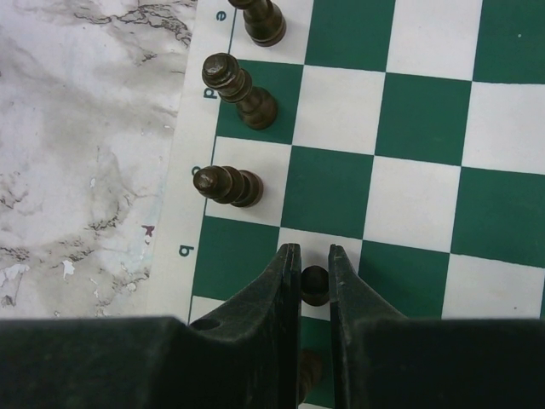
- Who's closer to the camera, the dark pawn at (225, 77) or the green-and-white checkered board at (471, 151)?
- the dark pawn
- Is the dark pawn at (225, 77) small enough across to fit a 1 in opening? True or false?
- true
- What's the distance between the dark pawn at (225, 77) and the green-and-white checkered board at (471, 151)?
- 10 cm
